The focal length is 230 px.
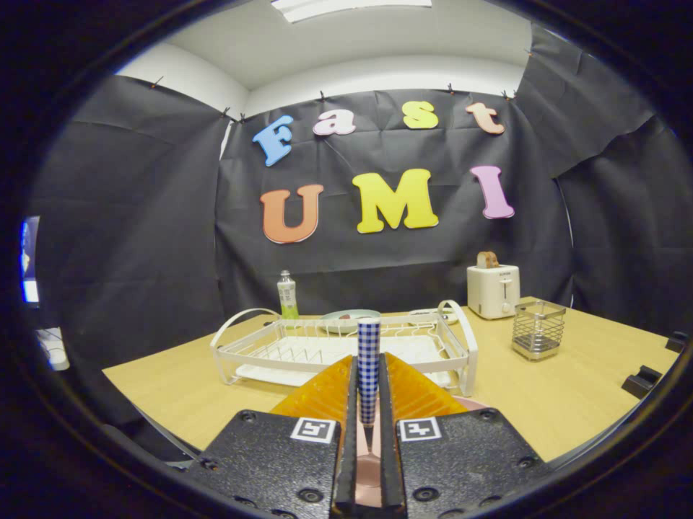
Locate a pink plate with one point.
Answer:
[478,405]

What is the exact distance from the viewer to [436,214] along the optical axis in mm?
931

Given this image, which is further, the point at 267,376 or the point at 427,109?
the point at 427,109

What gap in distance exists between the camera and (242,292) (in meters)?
1.06

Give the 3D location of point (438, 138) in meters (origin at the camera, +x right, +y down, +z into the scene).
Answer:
(0.440, -0.703, 0.947)

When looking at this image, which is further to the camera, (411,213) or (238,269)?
(238,269)

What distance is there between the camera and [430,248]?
3.037ft

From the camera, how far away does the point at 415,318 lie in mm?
502

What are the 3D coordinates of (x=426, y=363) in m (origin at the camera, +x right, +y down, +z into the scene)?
(0.099, 0.153, 0.255)

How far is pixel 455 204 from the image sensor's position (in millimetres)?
914

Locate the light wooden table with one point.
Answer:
(572, 393)

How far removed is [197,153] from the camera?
0.92m

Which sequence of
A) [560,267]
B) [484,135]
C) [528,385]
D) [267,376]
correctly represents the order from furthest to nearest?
[484,135] → [560,267] → [267,376] → [528,385]

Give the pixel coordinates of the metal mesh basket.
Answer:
(538, 329)

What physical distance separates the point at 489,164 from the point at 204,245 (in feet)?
4.76

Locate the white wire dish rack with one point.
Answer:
(276,349)

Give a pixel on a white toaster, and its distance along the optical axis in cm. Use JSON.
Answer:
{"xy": [493, 290], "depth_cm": 55.6}

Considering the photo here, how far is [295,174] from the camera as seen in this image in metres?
1.07

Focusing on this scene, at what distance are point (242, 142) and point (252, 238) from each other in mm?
724

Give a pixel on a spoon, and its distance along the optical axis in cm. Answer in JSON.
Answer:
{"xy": [368, 360], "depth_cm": 11.5}

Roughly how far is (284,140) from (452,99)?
1.02 metres

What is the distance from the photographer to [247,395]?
297 mm

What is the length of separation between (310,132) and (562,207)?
1.40 meters
